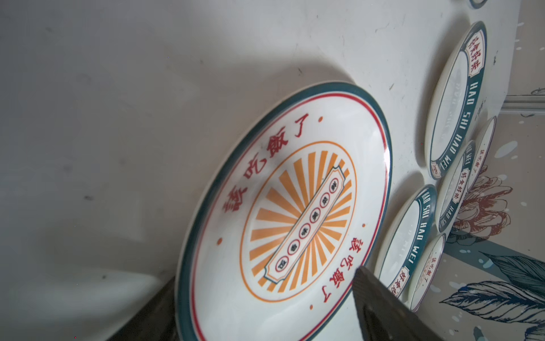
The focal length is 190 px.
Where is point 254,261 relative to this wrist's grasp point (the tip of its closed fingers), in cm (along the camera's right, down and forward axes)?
(-0.8, -0.4, 0.8)

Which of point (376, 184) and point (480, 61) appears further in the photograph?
point (480, 61)

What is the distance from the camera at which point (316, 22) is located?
0.332ft

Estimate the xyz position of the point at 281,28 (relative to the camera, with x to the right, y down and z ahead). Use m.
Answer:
(0.004, -0.060, 0.089)

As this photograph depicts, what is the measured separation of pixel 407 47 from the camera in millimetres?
167

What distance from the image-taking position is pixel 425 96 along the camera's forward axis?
0.709 feet

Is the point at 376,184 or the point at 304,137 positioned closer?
the point at 304,137

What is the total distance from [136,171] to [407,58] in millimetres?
220

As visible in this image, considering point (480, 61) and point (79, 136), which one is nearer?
point (79, 136)

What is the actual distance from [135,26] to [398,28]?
0.180 metres

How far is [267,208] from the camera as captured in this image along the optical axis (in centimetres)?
10.0

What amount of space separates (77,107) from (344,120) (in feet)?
0.403

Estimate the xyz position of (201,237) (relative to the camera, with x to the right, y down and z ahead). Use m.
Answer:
(-0.028, 0.026, 0.076)

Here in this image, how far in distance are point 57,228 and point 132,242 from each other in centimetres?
2.2

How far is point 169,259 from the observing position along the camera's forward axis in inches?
3.44

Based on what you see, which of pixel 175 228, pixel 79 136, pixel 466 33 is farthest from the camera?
pixel 466 33

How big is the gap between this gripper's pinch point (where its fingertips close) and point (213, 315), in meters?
0.030

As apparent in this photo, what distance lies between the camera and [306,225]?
0.419 ft

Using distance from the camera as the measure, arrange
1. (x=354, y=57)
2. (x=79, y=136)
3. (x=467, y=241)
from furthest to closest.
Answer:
1. (x=467, y=241)
2. (x=354, y=57)
3. (x=79, y=136)

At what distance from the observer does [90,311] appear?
74mm

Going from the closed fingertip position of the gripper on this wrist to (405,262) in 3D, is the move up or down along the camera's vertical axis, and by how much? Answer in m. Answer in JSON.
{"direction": "down", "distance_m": 0.098}

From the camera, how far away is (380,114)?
147mm

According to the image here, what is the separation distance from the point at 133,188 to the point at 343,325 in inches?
11.09

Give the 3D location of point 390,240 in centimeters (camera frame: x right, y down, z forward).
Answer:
(13.8, 8.1, 22.2)

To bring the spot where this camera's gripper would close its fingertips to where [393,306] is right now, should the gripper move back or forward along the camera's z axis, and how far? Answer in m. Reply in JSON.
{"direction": "back", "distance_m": 0.025}

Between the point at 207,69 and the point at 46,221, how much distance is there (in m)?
0.070

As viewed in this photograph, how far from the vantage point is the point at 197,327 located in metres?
0.083
